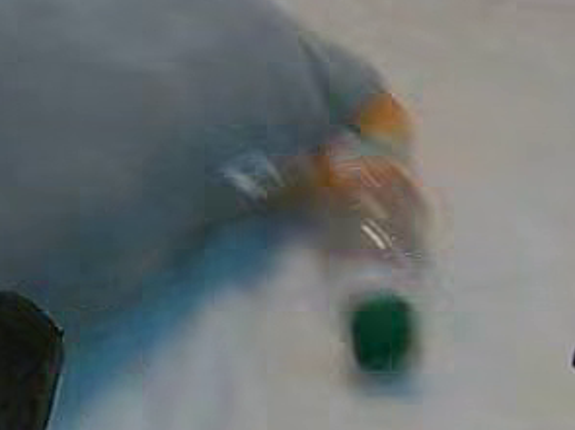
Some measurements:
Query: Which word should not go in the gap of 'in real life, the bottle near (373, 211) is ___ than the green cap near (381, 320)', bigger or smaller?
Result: Smaller
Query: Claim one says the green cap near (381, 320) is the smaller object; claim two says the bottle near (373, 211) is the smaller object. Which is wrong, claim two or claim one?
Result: Claim two
